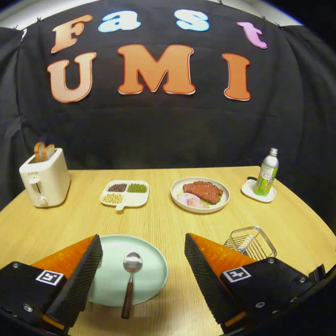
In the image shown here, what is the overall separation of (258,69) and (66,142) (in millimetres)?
1151

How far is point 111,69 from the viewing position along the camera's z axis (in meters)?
0.600

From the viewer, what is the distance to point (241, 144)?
822 millimetres

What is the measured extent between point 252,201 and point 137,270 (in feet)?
1.469

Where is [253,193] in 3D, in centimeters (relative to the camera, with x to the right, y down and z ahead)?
(32.6, 10.3, 55.4)

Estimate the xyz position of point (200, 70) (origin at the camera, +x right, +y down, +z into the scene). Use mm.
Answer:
(174, -524, 639)

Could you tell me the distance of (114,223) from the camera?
0.401 meters

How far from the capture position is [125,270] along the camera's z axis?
25.8cm

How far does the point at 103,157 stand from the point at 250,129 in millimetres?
797

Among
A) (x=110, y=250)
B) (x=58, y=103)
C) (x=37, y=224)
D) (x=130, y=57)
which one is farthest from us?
(x=58, y=103)

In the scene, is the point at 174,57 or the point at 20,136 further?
the point at 20,136

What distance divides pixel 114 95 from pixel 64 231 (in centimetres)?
66.6

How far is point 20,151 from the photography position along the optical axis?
0.676 metres

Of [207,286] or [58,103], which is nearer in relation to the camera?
[207,286]

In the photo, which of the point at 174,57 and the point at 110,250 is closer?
the point at 110,250

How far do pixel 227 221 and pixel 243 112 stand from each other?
0.633 metres

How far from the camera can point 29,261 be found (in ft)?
0.693

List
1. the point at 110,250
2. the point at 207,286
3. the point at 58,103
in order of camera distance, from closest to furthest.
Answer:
the point at 207,286, the point at 110,250, the point at 58,103

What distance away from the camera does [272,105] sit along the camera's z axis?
738mm

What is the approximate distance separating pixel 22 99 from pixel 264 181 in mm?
1252

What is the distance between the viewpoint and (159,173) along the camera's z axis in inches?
28.01

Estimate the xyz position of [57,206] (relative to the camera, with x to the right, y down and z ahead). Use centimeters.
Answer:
(-35.3, 14.6, 43.7)

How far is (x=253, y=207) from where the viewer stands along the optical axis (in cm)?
48.0
